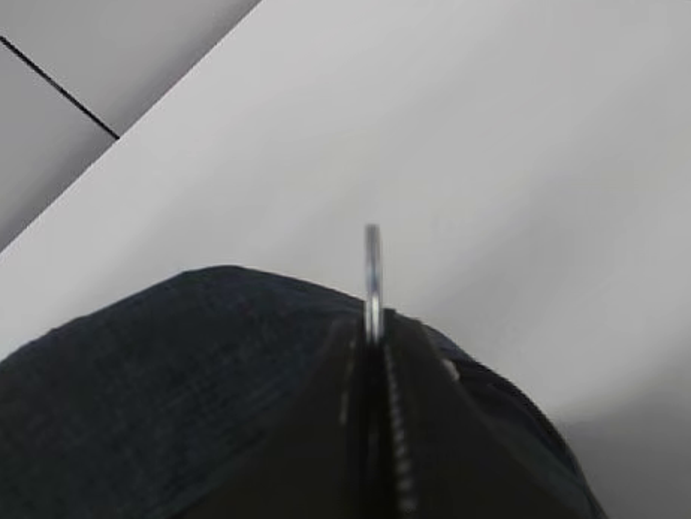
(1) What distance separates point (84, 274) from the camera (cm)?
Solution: 62.4 cm.
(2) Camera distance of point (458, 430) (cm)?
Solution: 8.5 cm.
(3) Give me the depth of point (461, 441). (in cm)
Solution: 8.2 cm.
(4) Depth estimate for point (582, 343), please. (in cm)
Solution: 31.0 cm.
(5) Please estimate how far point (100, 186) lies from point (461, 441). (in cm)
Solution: 68.3 cm.
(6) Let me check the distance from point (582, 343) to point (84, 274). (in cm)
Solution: 44.5 cm.
